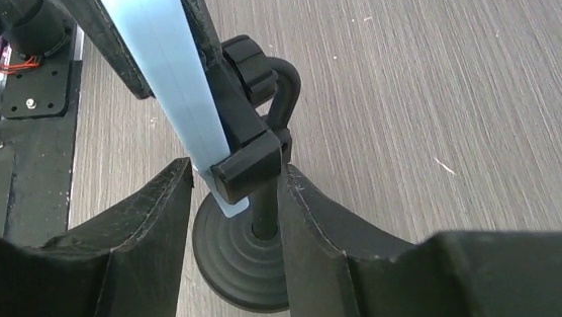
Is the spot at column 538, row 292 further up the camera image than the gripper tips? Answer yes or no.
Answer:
No.
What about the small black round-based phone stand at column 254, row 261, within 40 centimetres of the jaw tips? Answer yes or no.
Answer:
Yes.
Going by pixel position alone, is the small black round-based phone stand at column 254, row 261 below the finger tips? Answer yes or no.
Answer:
Yes.
